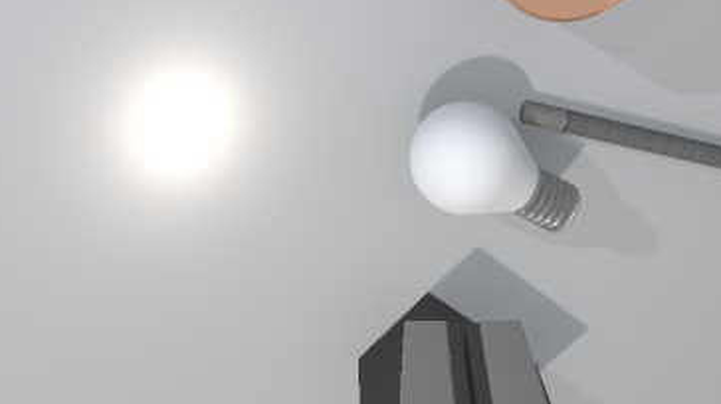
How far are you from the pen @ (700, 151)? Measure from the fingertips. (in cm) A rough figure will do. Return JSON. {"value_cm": 15}
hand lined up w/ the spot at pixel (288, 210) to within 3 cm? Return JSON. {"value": false}
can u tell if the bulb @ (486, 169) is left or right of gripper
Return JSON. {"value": "right"}
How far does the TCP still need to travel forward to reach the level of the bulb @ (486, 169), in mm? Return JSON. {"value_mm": 82}
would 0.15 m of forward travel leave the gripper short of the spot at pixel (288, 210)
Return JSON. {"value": false}
